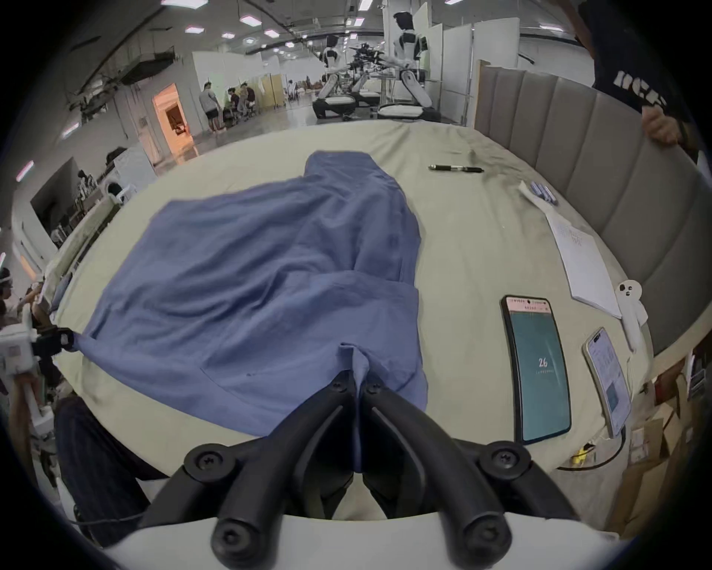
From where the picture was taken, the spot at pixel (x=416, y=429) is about 6.3 cm away.
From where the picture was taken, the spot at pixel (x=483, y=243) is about 26.5 cm away.
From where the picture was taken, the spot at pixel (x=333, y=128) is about 68.6 cm away.
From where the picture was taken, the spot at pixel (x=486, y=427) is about 13.8 cm away.
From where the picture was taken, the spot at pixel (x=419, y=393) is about 14.3 cm away.
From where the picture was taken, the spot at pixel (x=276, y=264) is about 24.4 cm away.
